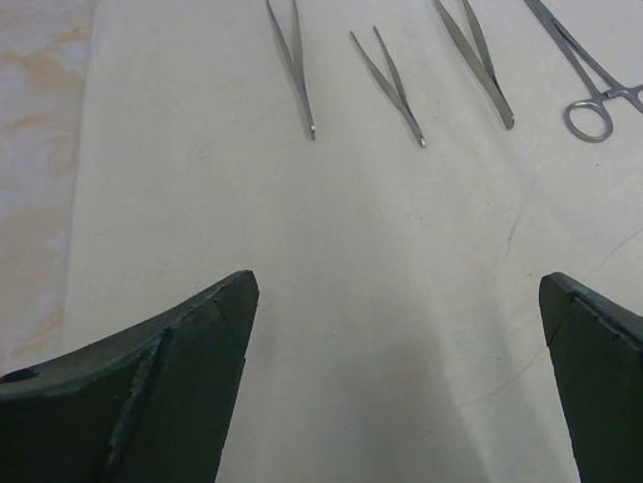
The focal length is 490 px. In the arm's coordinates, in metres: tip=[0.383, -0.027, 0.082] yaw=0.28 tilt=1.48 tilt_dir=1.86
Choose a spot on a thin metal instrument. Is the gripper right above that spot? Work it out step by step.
Thin metal instrument: at (632, 93)
Going straight down, the gripper lands at: (402, 355)
Offset right in the image ≈ 0.130 m
Offset up in the image ≈ 0.150 m
Image right, in the arm's axes = (cos(yaw), sin(yaw)) = (cos(0.28), sin(0.28)) = (0.961, 0.276)
Image up, in the arm's axes = (-sin(yaw), cos(yaw)) = (-0.276, 0.961)
Move = offset right * image right + offset up * image up = 0.130 * (0.961, 0.276) + 0.150 * (-0.276, 0.961) = (0.084, 0.180) m
New position = tip + move = (0.383, -0.027) + (0.084, 0.180) = (0.467, 0.153) m
Length of the move = sqrt(0.084^2 + 0.180^2) = 0.199 m
Lined up (within 0.02 m)? 0.199 >= 0.02, so no
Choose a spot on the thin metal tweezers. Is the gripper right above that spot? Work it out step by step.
Thin metal tweezers: at (481, 65)
Going straight down, the gripper lands at: (402, 355)
Offset right in the image ≈ 0.047 m
Offset up in the image ≈ 0.173 m
Image right, in the arm's axes = (cos(yaw), sin(yaw)) = (cos(0.28), sin(0.28)) = (0.961, 0.276)
Image up, in the arm's axes = (-sin(yaw), cos(yaw)) = (-0.276, 0.961)
Move = offset right * image right + offset up * image up = 0.047 * (0.961, 0.276) + 0.173 * (-0.276, 0.961) = (-0.003, 0.179) m
New position = tip + move = (0.383, -0.027) + (-0.003, 0.179) = (0.380, 0.152) m
Length of the move = sqrt((-0.003)^2 + 0.179^2) = 0.179 m
Lined up (within 0.02 m)? 0.179 >= 0.02, so no
